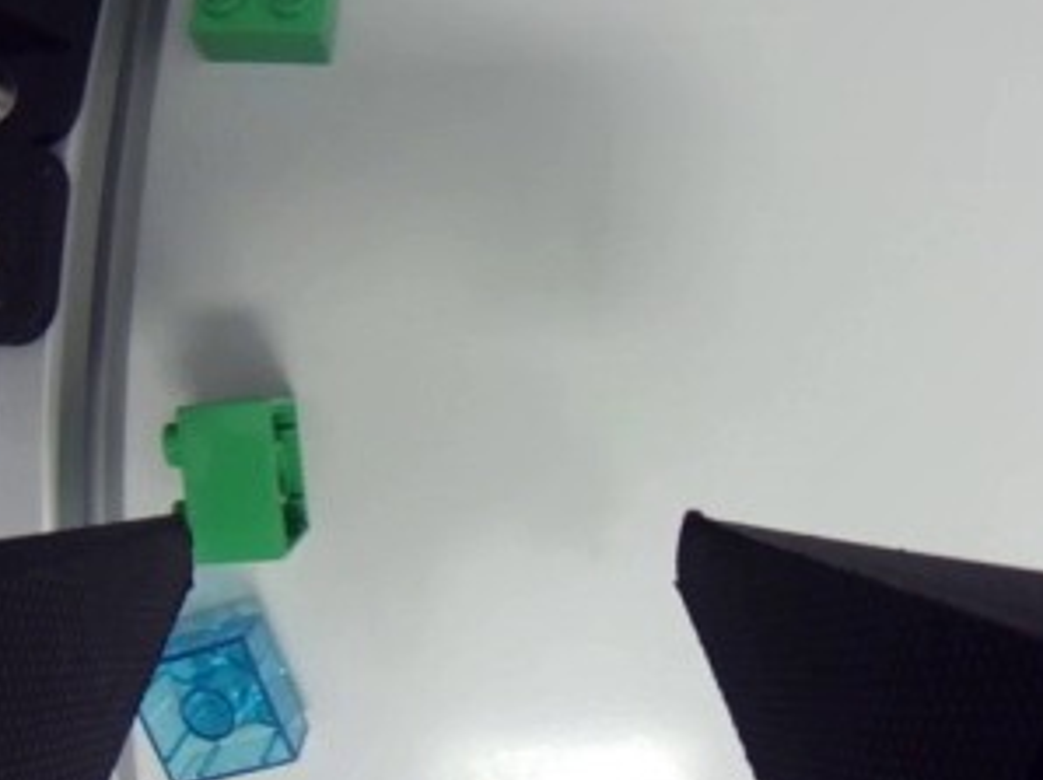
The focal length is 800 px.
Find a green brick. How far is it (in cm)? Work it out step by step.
Pixel: (232, 477)
Edges: (226, 400), (244, 563)
Size in pixels = sqrt((244 - 226)^2 + (563 - 400)^2) = 164 px
True size: about 3.2 cm
Distance = focal length * true size / size in pixels = 800 * 3.2 / 164 = 15.6 cm
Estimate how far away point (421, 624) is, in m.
0.177
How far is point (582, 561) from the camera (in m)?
0.179
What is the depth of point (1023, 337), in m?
0.184
